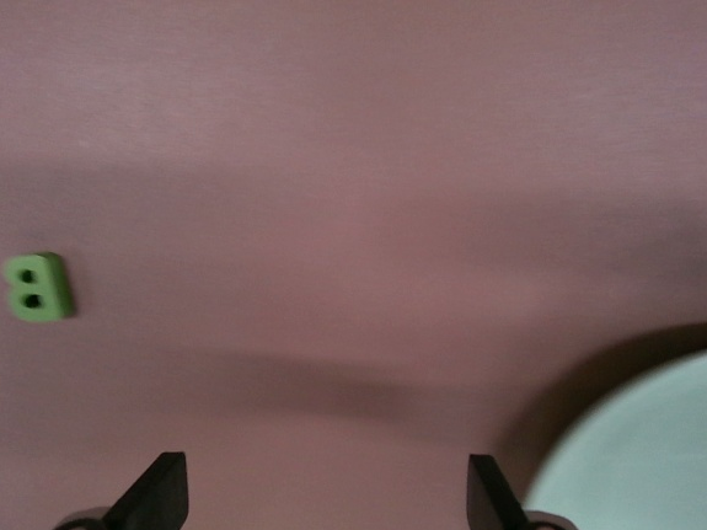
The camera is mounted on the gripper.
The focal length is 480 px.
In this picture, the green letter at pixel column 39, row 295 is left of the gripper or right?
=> I'm going with left.
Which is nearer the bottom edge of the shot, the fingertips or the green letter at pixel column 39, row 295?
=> The fingertips are nearer the bottom of the shot than the green letter at pixel column 39, row 295.
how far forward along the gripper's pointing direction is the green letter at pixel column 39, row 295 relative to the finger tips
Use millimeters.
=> Something like 59 millimeters.
